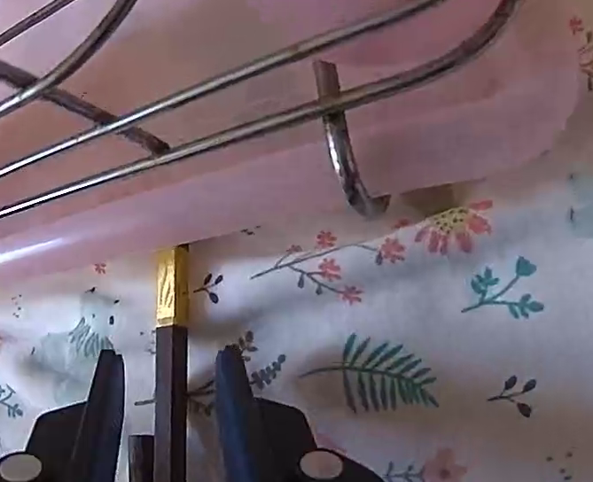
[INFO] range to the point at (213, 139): 11 centimeters
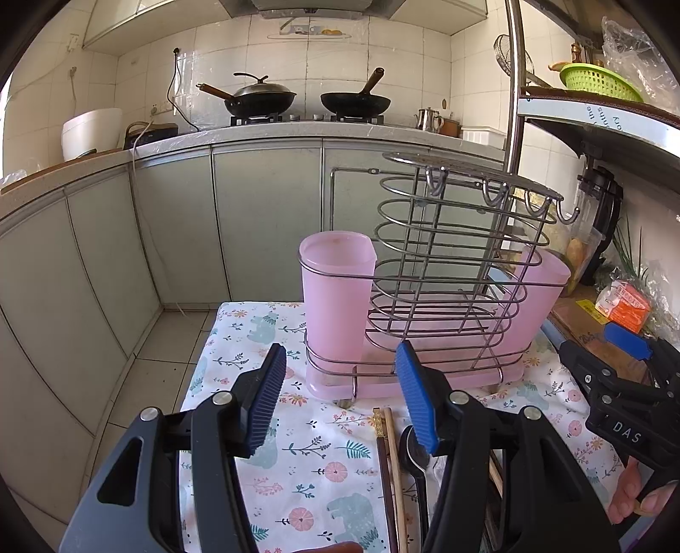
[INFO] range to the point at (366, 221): 96 centimeters
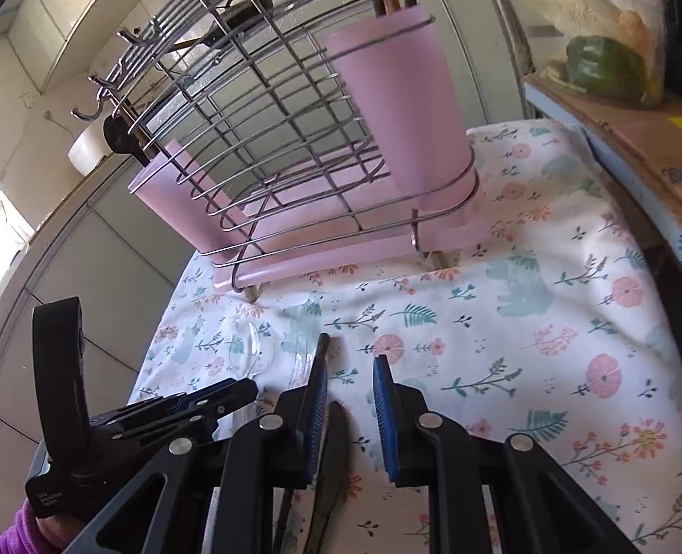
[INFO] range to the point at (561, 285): 15 centimeters
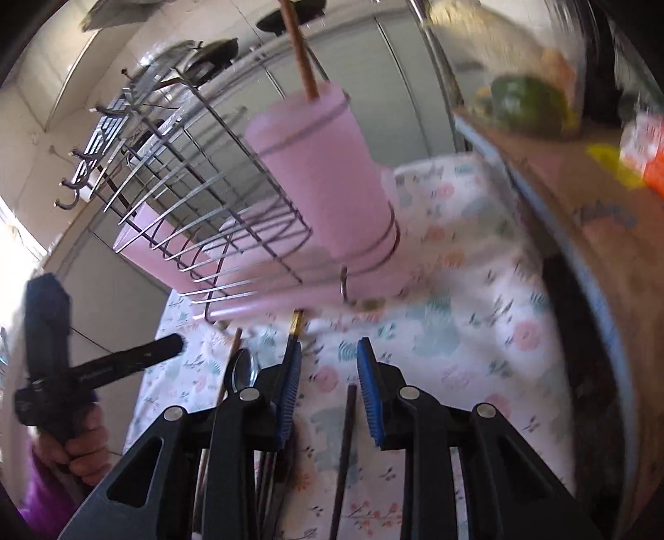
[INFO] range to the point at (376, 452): 15 centimeters
